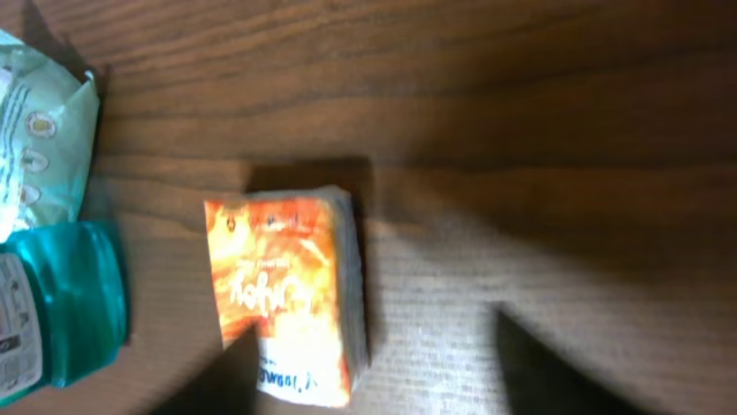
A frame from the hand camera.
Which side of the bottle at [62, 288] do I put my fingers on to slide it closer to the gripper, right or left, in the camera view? Left.
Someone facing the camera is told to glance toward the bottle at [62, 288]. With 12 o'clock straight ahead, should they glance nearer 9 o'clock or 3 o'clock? 3 o'clock.
